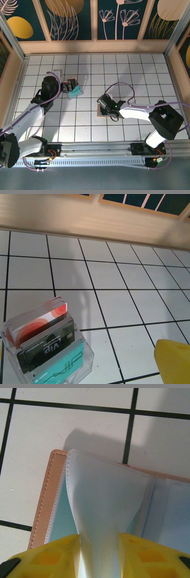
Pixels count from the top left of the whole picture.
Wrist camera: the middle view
Looking at the gripper, is the teal card located at <64, 368> off to its left or its right?
Easy: left.
How far in front of the end effector tip, along its axis, is the black card located at <47, 346>?
10 cm or so.
State the distance between the gripper fingertips and the red-orange card located at <44, 317>.
It measures 14 cm.
